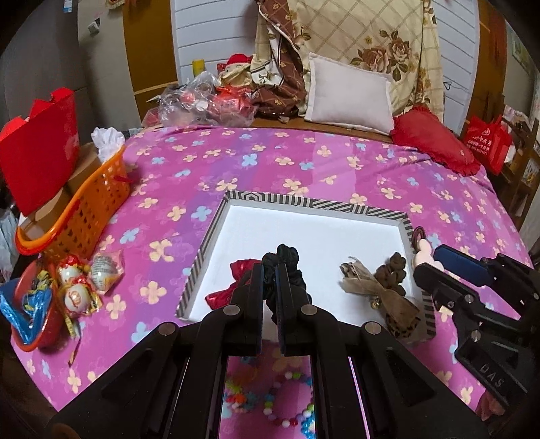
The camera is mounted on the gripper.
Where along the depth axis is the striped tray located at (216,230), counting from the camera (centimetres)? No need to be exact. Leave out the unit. 32
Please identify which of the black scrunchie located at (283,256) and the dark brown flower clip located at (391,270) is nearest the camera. black scrunchie
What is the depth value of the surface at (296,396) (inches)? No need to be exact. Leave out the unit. 7
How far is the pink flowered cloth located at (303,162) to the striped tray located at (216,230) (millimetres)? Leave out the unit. 286
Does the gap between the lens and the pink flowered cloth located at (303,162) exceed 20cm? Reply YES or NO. YES
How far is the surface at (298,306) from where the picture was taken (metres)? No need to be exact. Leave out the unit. 0.08
